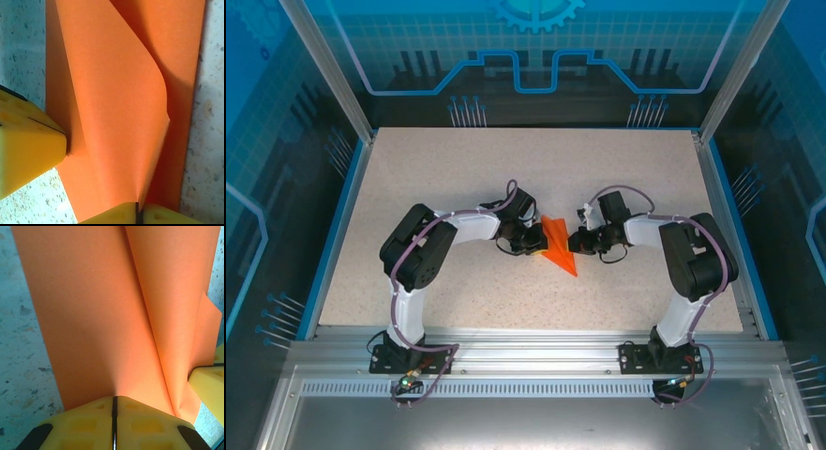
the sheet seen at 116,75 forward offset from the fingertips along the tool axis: 0.02 m
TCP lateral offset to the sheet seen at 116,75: 0.01 m left
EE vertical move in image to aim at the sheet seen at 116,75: up
